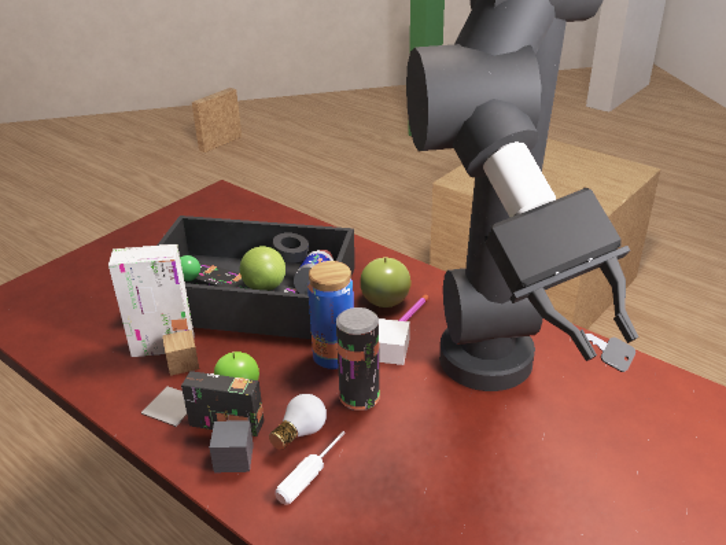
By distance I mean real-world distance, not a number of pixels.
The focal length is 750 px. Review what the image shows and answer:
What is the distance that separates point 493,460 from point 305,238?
1.663ft

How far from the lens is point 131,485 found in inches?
74.57

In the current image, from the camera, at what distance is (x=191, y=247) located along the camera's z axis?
1.298m

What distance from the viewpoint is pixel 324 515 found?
845mm

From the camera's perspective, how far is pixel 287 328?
1.106 metres

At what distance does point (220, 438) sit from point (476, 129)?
0.468 metres

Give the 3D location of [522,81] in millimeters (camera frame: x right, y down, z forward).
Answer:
(146, -175, 697)

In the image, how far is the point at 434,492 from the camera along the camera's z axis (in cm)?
87.0

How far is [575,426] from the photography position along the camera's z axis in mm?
953

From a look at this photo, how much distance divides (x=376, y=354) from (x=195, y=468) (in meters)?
0.260

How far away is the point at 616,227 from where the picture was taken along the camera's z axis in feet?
7.374

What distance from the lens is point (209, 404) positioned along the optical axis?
0.933 metres

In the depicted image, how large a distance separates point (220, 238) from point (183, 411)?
0.377 metres

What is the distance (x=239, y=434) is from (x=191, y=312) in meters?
0.287

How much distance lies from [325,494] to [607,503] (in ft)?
1.048

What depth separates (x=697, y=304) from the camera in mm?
2487

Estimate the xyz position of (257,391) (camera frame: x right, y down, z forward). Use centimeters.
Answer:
(-13.1, 14.8, 92.9)

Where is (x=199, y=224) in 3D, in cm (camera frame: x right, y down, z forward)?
(-27.5, -8.1, 126.7)
